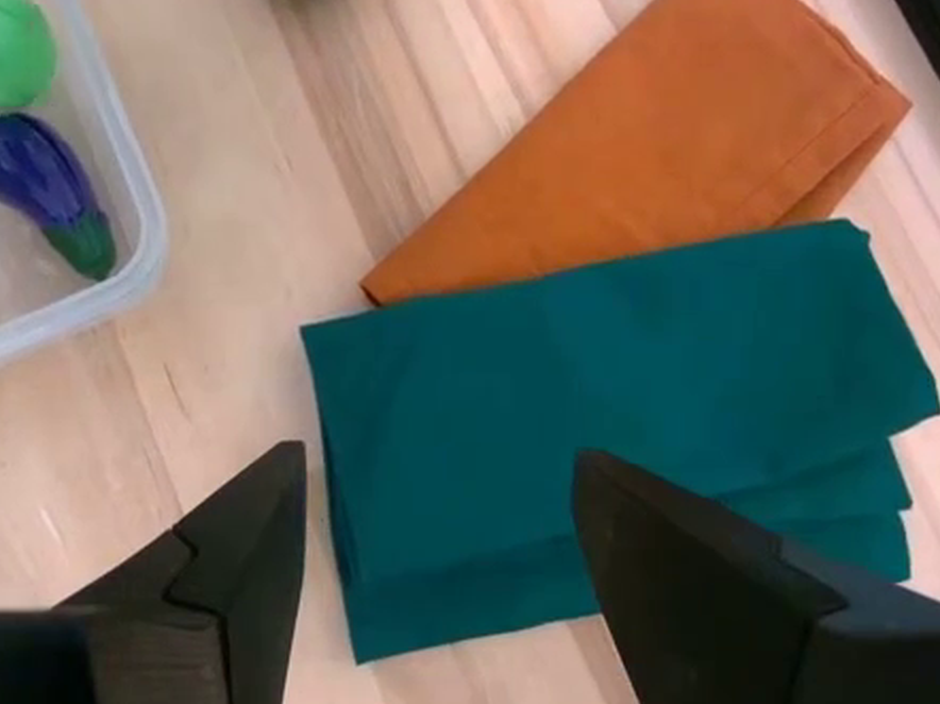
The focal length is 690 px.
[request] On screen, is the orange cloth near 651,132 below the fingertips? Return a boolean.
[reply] False
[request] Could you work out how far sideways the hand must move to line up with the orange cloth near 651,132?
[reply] Right: 11.2 cm
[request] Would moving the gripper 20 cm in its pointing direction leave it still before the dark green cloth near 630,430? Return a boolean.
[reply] False
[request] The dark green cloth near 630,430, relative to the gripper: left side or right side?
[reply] Right
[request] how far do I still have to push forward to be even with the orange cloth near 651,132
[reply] 21.8 cm
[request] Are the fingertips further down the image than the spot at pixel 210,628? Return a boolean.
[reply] False
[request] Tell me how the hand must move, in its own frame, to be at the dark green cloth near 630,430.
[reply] Right: 9.2 cm, down: 6.5 cm and forward: 14.8 cm
